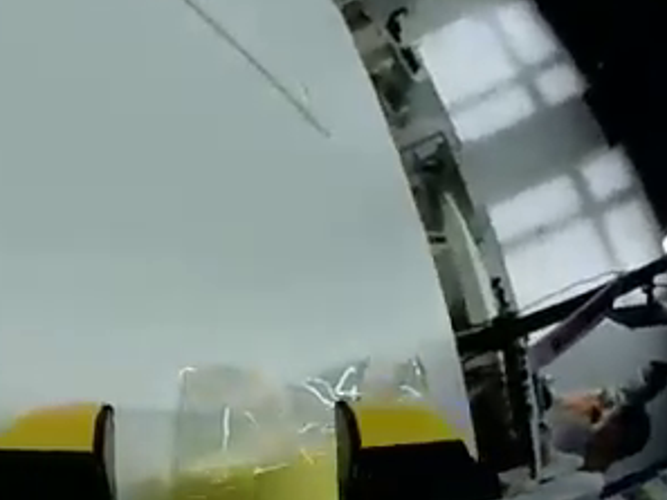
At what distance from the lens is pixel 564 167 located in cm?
461.9

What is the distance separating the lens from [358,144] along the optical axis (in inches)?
22.89

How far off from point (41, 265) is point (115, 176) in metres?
0.054

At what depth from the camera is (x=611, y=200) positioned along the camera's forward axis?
14.459 ft

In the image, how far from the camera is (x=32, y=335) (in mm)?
106

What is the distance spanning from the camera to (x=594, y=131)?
4.566 m

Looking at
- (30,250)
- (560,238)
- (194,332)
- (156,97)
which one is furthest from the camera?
(560,238)

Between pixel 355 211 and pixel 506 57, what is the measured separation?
541.1cm

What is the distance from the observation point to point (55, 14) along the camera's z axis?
5.76 inches

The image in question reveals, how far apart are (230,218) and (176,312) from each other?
0.237 feet

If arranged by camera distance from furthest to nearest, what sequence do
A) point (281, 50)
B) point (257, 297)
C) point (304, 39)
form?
point (304, 39)
point (281, 50)
point (257, 297)

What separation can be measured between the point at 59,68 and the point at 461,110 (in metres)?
5.349

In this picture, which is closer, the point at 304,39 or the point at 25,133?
the point at 25,133

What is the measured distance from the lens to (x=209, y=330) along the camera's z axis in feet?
0.602

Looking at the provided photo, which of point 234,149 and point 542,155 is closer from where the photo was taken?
point 234,149

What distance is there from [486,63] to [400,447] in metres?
5.688

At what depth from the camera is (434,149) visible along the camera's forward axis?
4.926 meters

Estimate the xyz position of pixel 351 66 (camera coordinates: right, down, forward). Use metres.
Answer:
(0.041, -0.328, 0.816)

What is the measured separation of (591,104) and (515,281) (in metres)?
2.133

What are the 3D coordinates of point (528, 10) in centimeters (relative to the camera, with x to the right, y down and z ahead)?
(255.6, -276.5, 496.3)

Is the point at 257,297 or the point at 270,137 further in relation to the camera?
the point at 270,137

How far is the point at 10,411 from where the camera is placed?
0.092 metres

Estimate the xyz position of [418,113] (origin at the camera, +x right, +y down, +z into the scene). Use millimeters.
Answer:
(968, -1449, 4995)
